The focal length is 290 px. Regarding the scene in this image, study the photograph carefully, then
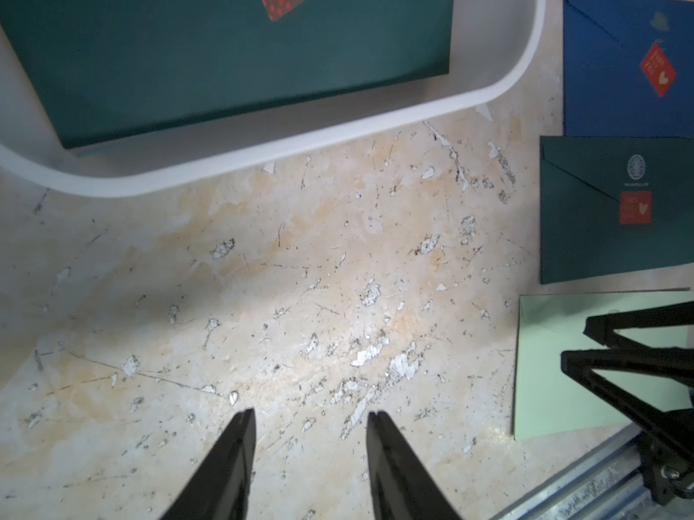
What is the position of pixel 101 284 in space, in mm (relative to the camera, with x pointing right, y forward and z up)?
(-131, 141, -12)

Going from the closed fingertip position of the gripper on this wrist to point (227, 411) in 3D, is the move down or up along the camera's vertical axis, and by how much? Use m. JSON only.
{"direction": "down", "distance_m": 0.035}

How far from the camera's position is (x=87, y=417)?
0.465ft

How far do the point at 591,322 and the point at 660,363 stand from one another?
0.062m

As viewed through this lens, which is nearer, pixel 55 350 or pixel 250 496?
pixel 55 350

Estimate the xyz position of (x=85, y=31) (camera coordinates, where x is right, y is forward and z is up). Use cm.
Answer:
(-11.3, 11.4, 9.3)

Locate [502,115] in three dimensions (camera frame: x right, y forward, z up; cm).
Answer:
(11.5, 23.3, 10.2)

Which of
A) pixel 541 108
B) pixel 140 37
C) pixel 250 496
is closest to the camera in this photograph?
pixel 140 37

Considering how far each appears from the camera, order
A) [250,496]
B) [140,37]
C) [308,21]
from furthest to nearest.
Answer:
[250,496], [308,21], [140,37]

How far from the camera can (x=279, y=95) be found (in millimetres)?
153

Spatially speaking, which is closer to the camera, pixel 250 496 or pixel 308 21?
pixel 308 21

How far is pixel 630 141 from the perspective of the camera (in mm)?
285

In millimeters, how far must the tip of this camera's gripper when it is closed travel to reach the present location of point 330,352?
97

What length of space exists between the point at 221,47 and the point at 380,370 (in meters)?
0.199

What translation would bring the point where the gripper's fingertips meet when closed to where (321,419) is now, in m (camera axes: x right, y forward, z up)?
(-0.008, 0.096, -0.048)

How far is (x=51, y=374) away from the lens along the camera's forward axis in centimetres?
13.5

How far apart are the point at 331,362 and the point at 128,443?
0.403ft

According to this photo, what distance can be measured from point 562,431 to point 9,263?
40.8cm

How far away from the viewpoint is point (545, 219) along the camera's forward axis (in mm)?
254

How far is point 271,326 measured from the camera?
0.176 metres

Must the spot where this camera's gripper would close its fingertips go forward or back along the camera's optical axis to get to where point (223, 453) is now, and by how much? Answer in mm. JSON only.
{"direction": "back", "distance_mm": 21}

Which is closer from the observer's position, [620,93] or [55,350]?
[55,350]

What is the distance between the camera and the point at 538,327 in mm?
257

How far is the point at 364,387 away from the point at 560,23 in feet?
1.002

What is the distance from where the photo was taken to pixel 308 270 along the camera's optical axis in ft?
0.601

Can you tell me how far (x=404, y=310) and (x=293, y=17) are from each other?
0.567ft

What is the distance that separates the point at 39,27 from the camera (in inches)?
4.33
